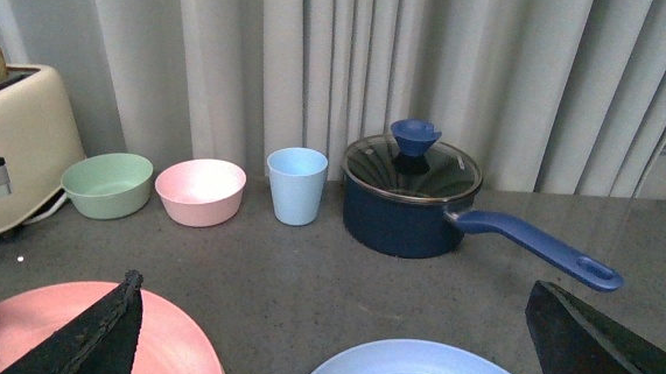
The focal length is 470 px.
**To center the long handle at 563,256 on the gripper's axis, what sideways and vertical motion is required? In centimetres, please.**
right by 23.7 centimeters; down by 19.3 centimeters

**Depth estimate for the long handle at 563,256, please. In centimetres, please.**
41.8 centimeters

